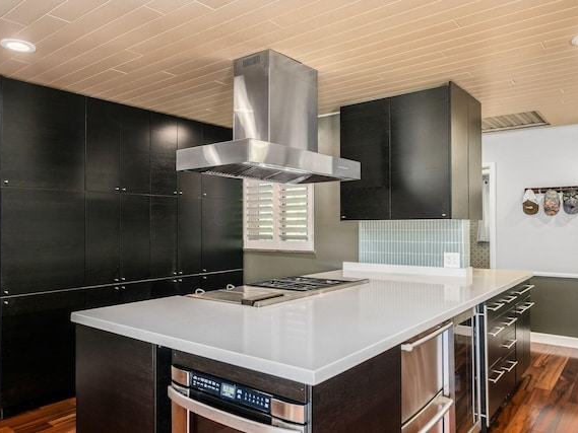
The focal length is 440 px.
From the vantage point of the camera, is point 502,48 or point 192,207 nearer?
point 502,48

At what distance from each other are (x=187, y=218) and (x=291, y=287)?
1751 millimetres

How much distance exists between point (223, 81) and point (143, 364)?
2048 millimetres

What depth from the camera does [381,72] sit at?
2905 millimetres

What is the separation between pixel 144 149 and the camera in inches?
149

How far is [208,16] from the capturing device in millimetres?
2082

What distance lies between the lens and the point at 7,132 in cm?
293

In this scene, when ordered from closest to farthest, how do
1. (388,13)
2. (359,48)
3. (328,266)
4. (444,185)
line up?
(388,13) < (359,48) < (444,185) < (328,266)

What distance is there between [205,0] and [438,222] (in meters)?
2.45

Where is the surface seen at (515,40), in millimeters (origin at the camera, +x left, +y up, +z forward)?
(-1206, 942, 2377)

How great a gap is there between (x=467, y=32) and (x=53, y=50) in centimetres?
227

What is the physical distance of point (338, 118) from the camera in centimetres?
399

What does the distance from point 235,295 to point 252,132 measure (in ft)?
2.98

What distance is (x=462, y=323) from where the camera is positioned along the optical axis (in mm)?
2323

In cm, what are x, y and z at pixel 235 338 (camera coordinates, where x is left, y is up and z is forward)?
(19, -43, 154)

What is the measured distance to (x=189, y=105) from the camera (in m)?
3.70

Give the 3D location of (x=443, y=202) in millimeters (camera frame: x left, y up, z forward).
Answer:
(-1086, 100, 3128)

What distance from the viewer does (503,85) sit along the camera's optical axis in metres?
3.17

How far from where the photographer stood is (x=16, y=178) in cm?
297

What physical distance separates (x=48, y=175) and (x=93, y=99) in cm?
72

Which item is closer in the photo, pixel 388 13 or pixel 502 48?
pixel 388 13

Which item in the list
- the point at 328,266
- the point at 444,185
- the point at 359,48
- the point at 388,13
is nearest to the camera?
the point at 388,13

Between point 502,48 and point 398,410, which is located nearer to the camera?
point 398,410
